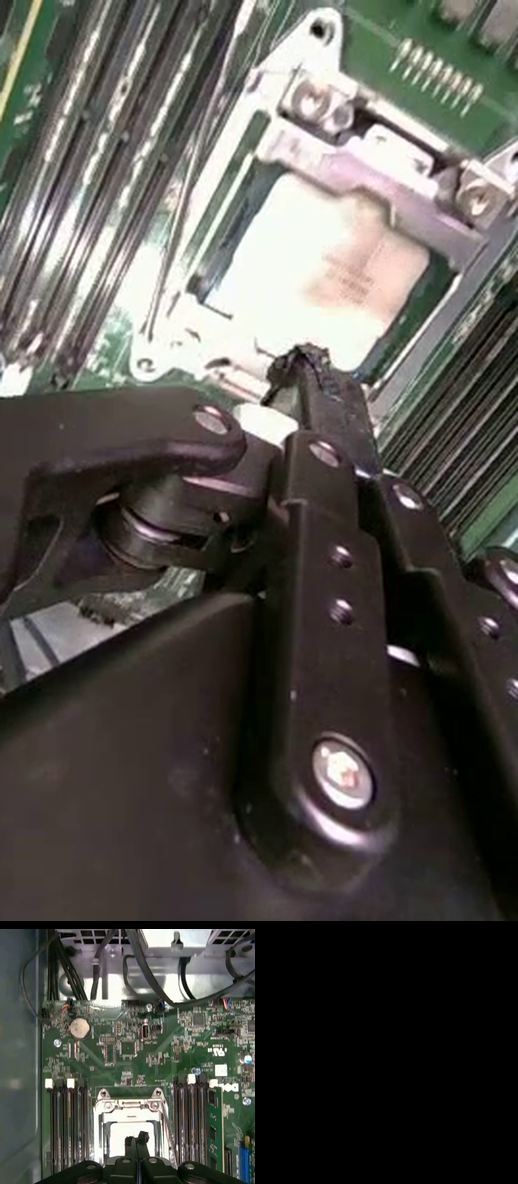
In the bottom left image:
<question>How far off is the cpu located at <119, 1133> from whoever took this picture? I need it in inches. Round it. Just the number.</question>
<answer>8</answer>
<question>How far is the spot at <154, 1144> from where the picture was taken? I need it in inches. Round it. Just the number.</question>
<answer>8</answer>
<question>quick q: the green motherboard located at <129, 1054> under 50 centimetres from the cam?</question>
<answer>Yes</answer>
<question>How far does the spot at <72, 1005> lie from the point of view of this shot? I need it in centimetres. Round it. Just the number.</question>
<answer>20</answer>
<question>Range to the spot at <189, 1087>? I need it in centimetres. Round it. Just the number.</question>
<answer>21</answer>
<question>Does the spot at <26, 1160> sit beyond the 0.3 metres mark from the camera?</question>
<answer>No</answer>
